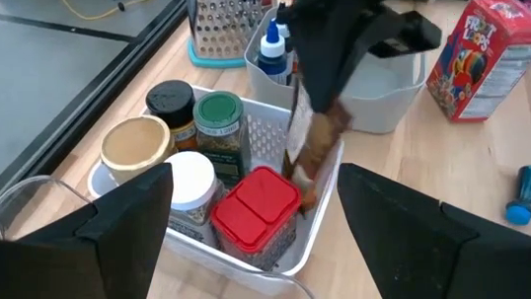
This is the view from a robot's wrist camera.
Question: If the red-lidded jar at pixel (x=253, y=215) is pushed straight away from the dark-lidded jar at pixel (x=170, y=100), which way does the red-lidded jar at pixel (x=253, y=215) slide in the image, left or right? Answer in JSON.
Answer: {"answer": "right"}

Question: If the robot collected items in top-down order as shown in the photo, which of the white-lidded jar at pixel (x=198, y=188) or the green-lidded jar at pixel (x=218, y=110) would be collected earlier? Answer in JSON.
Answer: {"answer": "the green-lidded jar"}

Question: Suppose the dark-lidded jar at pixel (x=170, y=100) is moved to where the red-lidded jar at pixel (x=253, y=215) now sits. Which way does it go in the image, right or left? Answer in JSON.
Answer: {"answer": "right"}

